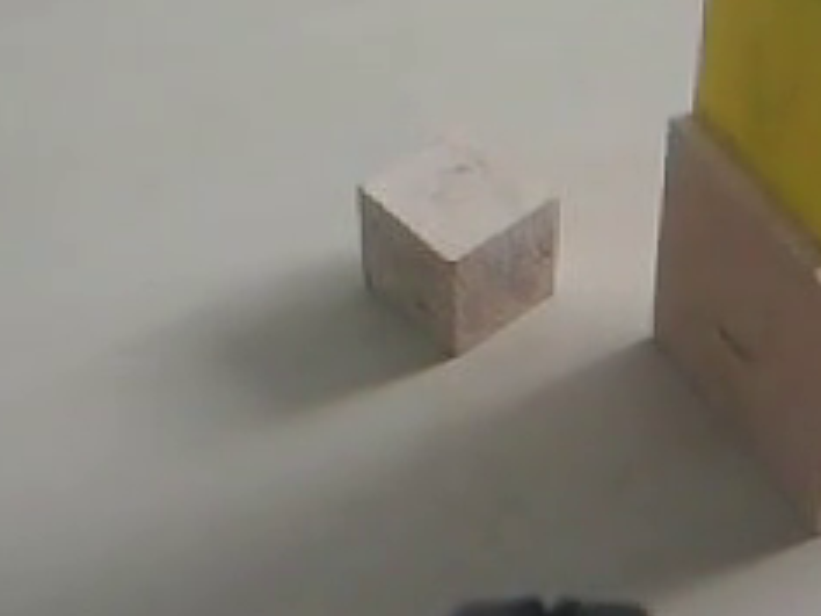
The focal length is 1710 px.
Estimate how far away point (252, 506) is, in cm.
43.7
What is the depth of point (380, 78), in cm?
55.8
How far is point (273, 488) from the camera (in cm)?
44.0
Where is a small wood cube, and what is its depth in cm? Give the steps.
Pixel: (457, 238)
Edges: (408, 161), (510, 319)
Size in the image = √((510 − 408)² + (319 − 161)²) = 188 px
Physical size ≈ 5.2 cm
Depth = focal length × physical size ÷ size in the image = 1710 × 5.2 ÷ 188 = 47.3 cm
